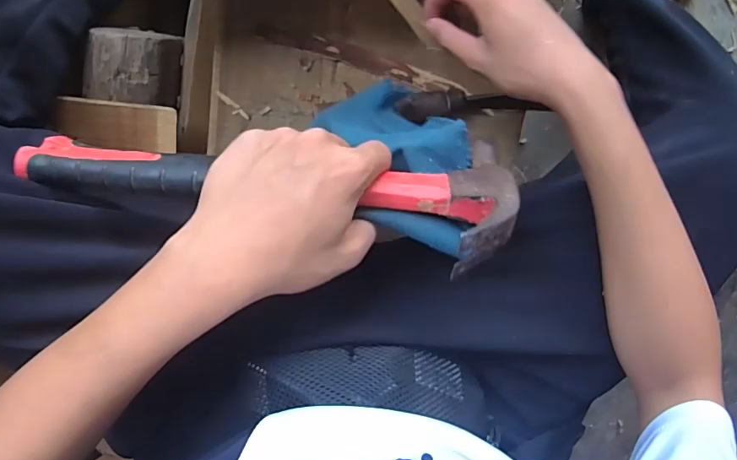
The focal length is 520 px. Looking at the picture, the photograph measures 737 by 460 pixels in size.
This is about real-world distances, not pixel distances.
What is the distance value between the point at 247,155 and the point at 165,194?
0.065 metres

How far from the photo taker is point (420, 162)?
340mm

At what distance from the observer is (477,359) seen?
1.247ft

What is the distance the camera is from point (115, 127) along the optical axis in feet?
1.551

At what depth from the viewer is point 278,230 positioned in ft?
0.873

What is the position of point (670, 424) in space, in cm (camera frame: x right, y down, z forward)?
(20.9, 12.8, 28.9)

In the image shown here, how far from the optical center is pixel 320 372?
327 mm

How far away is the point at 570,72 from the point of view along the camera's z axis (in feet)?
1.013

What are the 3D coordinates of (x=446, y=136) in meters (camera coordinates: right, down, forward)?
(0.052, -0.060, 0.335)

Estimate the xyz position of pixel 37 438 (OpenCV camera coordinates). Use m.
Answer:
(-0.178, 0.122, 0.232)

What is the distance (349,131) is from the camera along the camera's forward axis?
38.5 cm

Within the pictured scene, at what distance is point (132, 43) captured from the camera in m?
0.469

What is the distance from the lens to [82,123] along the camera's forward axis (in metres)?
0.474

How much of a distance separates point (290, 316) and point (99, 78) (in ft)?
1.119
